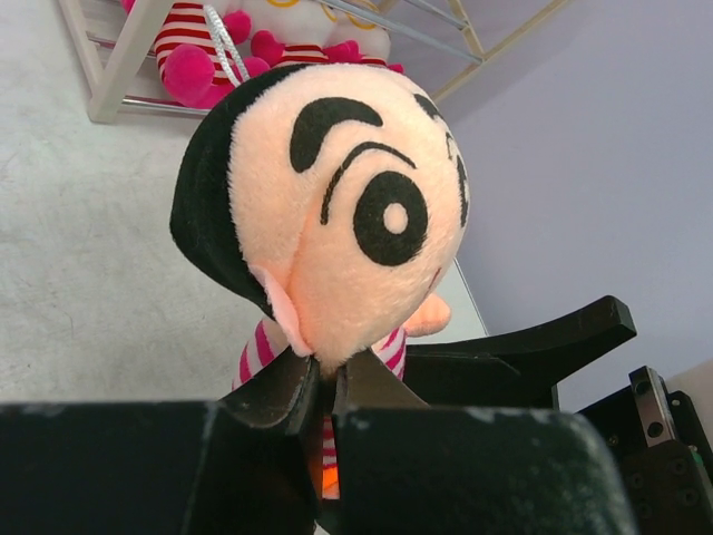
(1) Compute the lateral displacement of the shelved pink doll seen at (194, 78) from the center of the fingertips.
Solution: 5.4 in to the left, more or less.
(2) Report the distance the shelved pink doll seen at (194, 78) lies ahead of the fingertips along the gripper's heading.
Solution: 11.1 in more.
